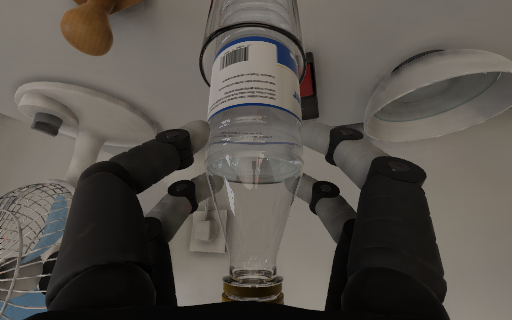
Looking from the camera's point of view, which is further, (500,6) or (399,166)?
(500,6)

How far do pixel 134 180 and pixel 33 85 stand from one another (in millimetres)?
366

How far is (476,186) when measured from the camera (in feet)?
1.055

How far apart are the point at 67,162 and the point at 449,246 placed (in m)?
1.002

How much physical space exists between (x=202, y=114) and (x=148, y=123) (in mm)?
105

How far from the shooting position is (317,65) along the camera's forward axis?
0.266m

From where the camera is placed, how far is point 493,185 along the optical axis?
31.5 centimetres

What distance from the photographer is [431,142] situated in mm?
361

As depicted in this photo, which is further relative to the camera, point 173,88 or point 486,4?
point 173,88

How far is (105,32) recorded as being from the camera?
0.157 meters

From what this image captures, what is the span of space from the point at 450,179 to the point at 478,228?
7.7cm

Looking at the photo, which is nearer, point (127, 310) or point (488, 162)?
point (127, 310)

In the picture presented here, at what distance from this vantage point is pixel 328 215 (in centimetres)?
11.0

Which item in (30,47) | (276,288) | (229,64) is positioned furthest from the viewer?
(30,47)

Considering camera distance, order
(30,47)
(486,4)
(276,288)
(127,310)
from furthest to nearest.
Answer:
(30,47)
(486,4)
(276,288)
(127,310)

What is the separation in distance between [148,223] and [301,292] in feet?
1.126

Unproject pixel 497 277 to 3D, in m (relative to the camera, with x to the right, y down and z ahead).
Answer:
(0.332, 0.161, 0.282)

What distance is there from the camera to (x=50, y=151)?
0.740m

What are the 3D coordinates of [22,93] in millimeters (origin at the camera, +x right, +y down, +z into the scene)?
(-346, -98, 304)

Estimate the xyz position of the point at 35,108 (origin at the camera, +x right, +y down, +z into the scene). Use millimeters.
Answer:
(-325, -76, 302)

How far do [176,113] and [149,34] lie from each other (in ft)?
0.529

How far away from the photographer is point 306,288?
13.78 inches

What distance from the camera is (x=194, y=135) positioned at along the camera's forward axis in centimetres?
10.9
